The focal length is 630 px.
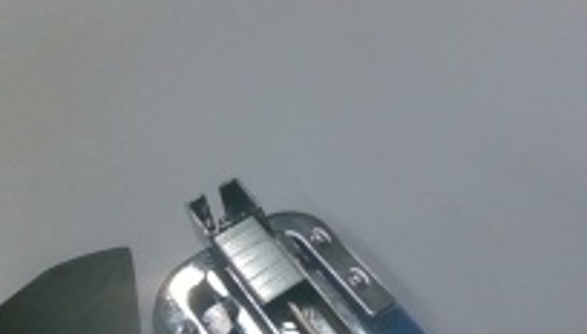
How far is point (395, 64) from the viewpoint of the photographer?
0.250m

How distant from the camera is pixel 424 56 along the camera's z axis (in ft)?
0.826

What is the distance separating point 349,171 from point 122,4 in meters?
0.151

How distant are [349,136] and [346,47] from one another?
53 mm

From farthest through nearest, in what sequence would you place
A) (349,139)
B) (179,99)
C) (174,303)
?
1. (179,99)
2. (349,139)
3. (174,303)

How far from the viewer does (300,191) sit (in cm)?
20.9

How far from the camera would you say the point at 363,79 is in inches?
9.68

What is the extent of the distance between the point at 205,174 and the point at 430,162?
0.077 meters

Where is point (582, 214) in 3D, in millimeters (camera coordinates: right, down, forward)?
(91, 15, 188)

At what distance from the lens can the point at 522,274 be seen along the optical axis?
175 millimetres

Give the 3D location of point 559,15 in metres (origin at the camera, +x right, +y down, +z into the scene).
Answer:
(0.113, -0.064, 0.260)

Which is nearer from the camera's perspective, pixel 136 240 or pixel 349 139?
pixel 136 240

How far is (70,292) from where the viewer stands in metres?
0.078

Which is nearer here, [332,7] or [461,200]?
[461,200]

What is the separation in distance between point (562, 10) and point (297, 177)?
141mm

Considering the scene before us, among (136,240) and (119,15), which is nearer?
(136,240)

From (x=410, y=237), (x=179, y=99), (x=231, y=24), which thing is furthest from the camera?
(x=231, y=24)

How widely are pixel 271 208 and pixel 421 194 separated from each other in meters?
0.049

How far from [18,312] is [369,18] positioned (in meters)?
0.225

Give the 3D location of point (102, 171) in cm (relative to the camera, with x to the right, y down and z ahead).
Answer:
(-6.6, 0.2, 22.7)

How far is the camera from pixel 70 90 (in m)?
0.262

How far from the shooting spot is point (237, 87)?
25.1cm

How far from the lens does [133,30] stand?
28.7cm
